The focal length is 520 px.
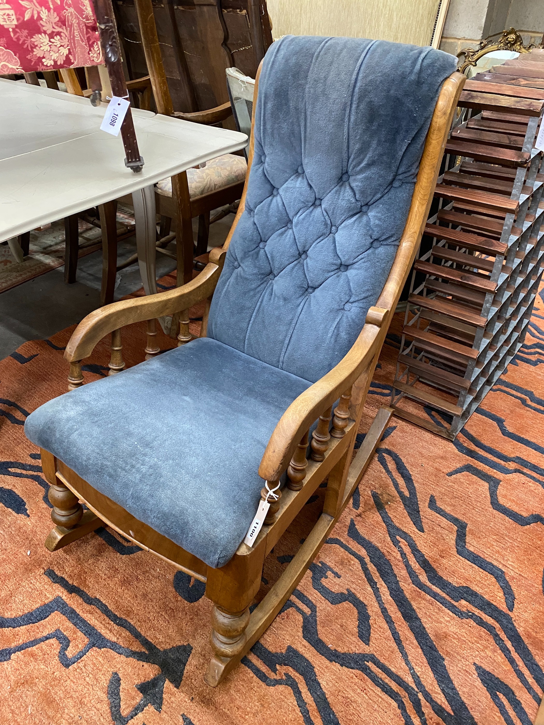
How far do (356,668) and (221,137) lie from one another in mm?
1437

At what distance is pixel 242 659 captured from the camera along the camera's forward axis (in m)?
1.11

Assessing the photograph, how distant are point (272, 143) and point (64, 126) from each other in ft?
2.57

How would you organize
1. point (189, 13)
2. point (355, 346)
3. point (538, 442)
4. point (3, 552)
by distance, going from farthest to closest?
1. point (189, 13)
2. point (538, 442)
3. point (3, 552)
4. point (355, 346)

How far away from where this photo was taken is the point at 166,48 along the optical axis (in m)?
2.16

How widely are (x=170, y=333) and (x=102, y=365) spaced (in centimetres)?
29

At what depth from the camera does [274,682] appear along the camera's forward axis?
1.08m

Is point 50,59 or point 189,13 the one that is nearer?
point 50,59

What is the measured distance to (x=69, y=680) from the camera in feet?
3.49

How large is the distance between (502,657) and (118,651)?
2.75ft

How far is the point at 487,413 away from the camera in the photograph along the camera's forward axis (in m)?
1.81

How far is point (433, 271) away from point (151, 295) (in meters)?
0.79

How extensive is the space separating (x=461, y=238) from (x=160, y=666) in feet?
4.14

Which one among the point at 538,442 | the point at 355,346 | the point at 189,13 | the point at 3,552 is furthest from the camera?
the point at 189,13

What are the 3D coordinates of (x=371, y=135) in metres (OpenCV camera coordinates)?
(0.21, -0.48, 1.11)

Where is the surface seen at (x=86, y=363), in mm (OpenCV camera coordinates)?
(-690, 5, 1935)

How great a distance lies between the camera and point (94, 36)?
50.1 inches

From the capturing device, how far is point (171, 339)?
6.81 ft

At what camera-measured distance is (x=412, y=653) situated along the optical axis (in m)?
1.15

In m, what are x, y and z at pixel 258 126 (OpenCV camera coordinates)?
(-0.03, -0.57, 1.26)

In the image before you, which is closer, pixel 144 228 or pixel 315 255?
pixel 315 255

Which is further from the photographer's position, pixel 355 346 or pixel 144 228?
pixel 144 228

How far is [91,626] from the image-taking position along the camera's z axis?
1.16 meters
